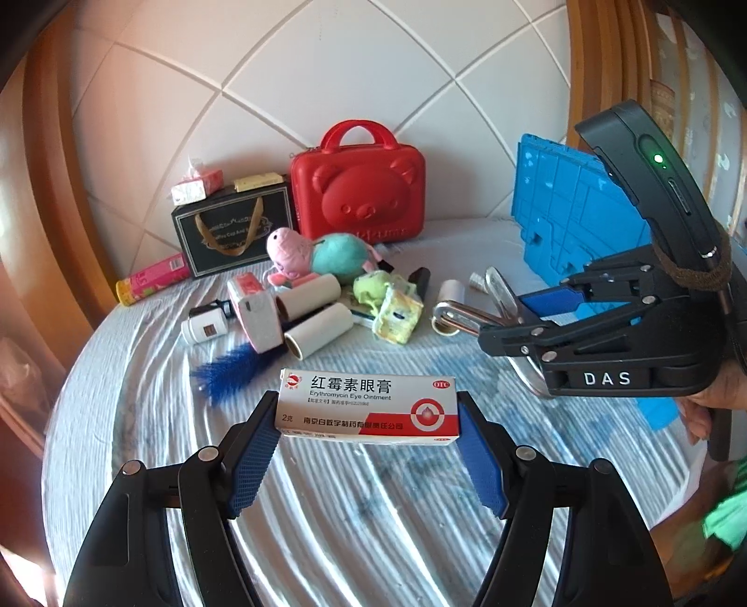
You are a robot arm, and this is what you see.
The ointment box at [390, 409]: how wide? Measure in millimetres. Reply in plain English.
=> I'd estimate 26 millimeters.
